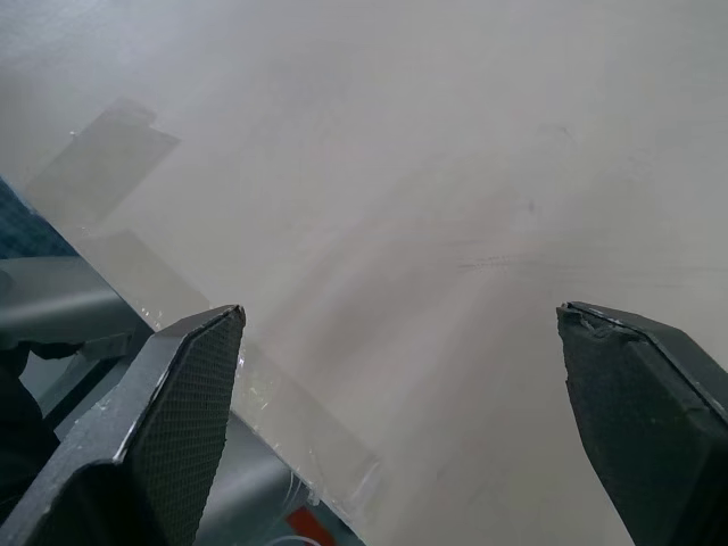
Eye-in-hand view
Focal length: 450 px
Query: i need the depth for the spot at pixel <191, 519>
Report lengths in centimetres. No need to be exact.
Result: 7 cm
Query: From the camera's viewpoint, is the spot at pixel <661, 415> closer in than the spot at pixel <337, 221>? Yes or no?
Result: yes
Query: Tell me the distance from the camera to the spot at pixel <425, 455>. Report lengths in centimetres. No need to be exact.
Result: 13 cm
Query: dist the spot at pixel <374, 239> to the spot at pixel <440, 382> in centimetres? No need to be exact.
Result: 6 cm
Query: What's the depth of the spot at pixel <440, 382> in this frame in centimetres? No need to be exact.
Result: 13 cm
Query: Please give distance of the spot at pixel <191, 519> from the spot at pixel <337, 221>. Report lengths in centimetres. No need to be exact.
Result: 12 cm
